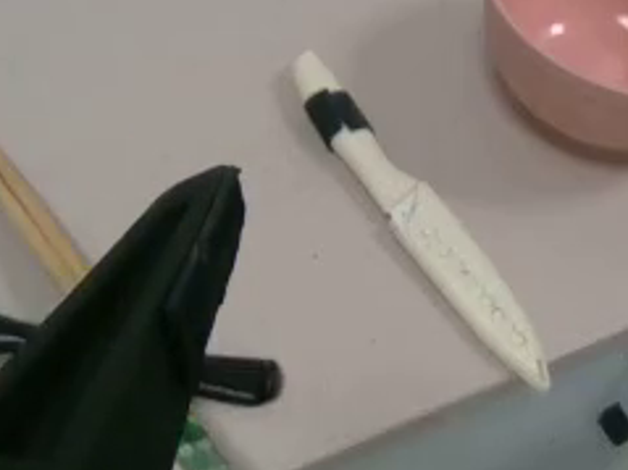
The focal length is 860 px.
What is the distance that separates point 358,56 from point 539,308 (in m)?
0.169

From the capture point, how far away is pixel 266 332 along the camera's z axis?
35.4 cm

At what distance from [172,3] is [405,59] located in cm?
12.3

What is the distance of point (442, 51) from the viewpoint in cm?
45.6

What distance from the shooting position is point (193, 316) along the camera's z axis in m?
0.115

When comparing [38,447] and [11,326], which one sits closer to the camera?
[38,447]

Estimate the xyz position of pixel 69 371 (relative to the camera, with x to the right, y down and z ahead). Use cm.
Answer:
(-2.5, 1.5, 10.1)

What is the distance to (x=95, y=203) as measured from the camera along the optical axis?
392mm

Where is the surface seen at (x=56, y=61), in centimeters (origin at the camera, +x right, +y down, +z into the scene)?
(-11.7, -8.2, 44.4)

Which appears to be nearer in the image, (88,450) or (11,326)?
(88,450)

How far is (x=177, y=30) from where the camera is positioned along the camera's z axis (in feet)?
1.509

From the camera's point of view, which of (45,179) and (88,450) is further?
(45,179)

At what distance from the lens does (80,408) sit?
0.092m

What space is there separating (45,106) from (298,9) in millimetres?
135

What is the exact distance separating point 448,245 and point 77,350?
280mm

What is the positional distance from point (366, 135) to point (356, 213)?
1.52 inches

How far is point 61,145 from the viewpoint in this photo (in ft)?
1.350

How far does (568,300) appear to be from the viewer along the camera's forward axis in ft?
1.194

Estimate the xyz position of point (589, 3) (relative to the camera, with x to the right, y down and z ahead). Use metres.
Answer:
(0.148, -0.126, 0.448)

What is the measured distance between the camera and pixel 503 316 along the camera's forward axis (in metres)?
0.350

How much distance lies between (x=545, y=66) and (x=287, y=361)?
161mm
